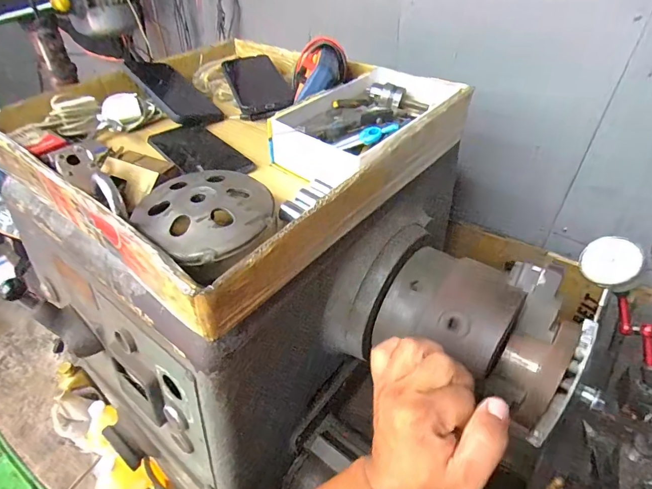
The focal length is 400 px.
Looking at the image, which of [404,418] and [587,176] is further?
[587,176]

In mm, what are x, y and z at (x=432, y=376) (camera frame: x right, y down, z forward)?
(82, 101, 314)

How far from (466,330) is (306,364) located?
182 millimetres

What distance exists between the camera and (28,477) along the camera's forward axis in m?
1.347

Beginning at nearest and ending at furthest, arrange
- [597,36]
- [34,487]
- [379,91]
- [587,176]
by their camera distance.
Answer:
[379,91], [597,36], [587,176], [34,487]

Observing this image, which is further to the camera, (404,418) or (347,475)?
(347,475)

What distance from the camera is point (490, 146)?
802 millimetres

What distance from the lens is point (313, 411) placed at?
53.2cm

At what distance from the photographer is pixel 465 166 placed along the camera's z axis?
0.848m

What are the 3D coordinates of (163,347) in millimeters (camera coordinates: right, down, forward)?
(-147, 93, 359)

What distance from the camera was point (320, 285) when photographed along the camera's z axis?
418mm

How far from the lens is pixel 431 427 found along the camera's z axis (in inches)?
11.32

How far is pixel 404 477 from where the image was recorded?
0.967ft

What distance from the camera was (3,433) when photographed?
4.615ft

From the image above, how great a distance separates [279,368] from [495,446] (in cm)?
21.9

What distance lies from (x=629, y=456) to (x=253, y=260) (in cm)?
34.6

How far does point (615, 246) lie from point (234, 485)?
0.479 metres

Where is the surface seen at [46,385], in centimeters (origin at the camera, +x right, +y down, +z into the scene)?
(-103.2, 52.2, 144.9)

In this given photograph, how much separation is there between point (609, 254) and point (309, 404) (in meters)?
0.379

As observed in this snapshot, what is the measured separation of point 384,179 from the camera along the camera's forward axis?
1.339ft

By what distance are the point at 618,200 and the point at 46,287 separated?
92.3cm

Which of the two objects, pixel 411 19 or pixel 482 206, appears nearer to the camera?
pixel 411 19

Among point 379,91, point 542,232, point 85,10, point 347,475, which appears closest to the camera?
point 347,475
